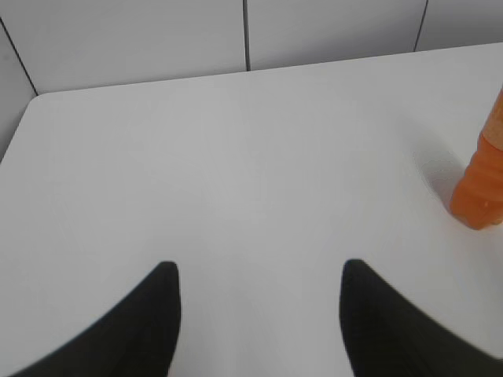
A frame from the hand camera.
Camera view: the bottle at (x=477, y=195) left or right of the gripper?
Right

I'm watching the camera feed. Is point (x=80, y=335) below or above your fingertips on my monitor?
Below

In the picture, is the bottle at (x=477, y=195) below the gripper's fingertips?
No

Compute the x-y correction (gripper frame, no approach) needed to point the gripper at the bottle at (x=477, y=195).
Right: 230 millimeters and down: 92 millimeters

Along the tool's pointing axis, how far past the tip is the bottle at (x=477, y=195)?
271 millimeters

